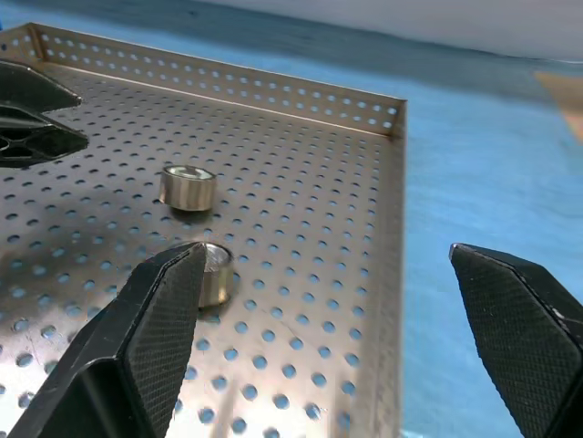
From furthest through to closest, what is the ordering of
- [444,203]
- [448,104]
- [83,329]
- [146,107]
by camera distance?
[448,104]
[146,107]
[444,203]
[83,329]

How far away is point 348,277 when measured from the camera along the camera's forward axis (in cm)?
21.6

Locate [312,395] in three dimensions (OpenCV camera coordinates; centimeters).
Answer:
(1.3, 7.9, 16.2)

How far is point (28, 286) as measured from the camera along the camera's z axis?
0.189 meters

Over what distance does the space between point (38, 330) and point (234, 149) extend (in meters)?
0.193

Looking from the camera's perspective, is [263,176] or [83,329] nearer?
[83,329]

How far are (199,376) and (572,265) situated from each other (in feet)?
0.832

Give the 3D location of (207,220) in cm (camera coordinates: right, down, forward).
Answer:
(-5.2, 0.0, 24.2)

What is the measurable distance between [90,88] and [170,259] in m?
0.361

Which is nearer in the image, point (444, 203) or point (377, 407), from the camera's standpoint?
point (377, 407)

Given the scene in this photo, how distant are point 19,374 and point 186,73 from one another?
1.004 feet

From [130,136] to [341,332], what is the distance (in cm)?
23.9

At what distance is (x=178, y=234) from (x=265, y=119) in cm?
17.3

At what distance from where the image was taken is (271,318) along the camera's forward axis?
0.191 m

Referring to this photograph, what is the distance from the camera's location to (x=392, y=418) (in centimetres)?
14.7

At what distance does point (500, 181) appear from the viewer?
1.033ft

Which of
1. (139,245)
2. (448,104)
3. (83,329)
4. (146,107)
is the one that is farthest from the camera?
(448,104)

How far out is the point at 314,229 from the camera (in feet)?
0.806

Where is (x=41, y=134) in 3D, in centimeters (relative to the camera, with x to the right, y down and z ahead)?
(-10.7, -3.8, 15.9)

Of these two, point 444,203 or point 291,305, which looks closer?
point 291,305

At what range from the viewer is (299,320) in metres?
0.192

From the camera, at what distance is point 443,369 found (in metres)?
0.179

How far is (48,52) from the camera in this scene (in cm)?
39.0
